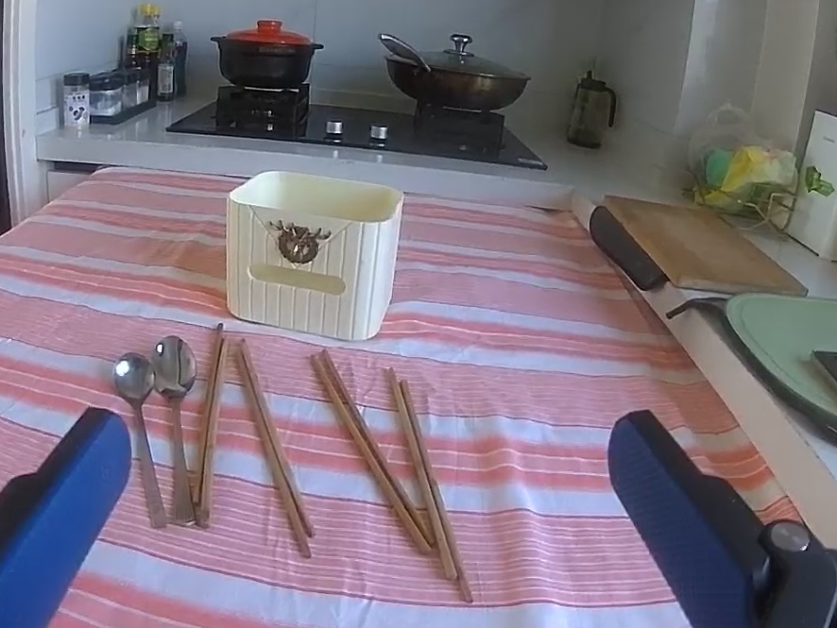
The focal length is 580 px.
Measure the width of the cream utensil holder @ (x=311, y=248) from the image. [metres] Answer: 0.165
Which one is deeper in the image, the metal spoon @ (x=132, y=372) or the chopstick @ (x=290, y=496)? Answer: metal spoon
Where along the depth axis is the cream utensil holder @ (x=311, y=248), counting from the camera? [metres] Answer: 0.539
